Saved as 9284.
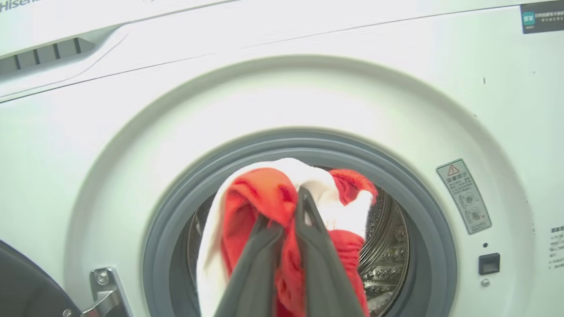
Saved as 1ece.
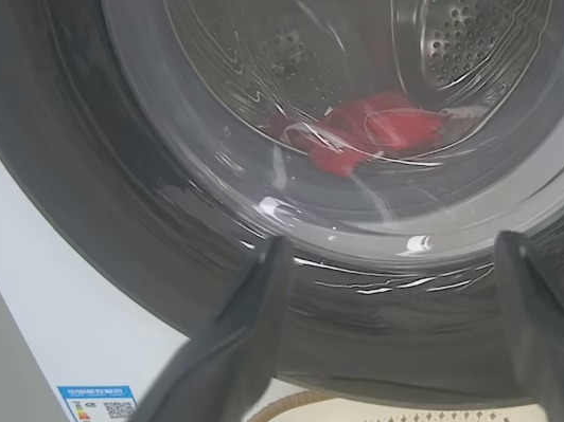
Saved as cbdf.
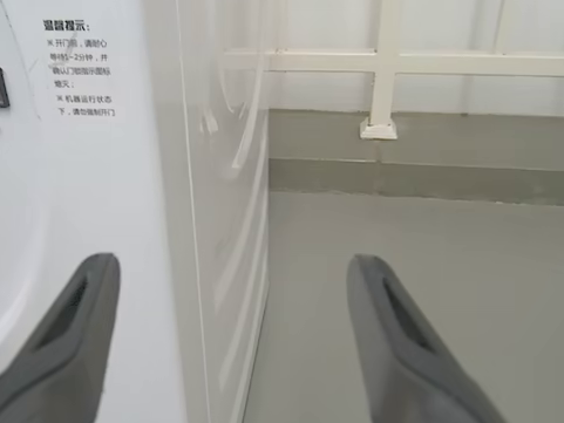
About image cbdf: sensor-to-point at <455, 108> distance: 1.390 m
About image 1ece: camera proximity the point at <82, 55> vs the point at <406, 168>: the point at <82, 55>
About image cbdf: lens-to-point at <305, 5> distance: 1.266 m
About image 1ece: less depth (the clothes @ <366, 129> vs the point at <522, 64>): the point at <522, 64>
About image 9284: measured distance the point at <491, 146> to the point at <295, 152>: 0.177 m
